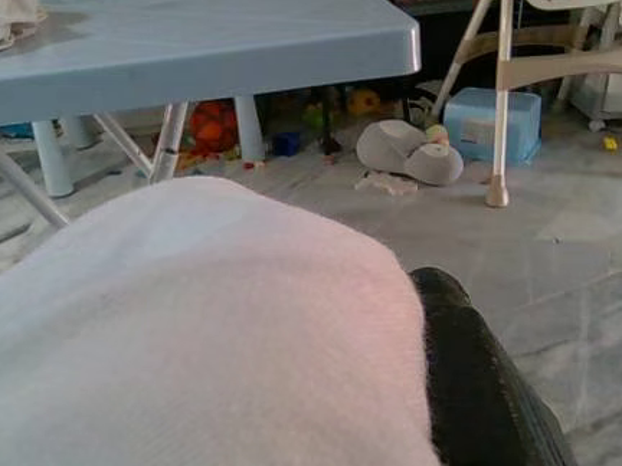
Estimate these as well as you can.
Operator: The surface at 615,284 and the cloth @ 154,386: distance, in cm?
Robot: 152.2 cm.
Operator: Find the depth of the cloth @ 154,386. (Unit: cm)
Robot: 7.3 cm.
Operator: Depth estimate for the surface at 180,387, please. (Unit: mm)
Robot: 72 mm.
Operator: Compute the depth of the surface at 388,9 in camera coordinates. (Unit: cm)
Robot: 62.2 cm.
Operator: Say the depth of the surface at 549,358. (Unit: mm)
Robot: 1199 mm.
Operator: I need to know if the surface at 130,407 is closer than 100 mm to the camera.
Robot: Yes.
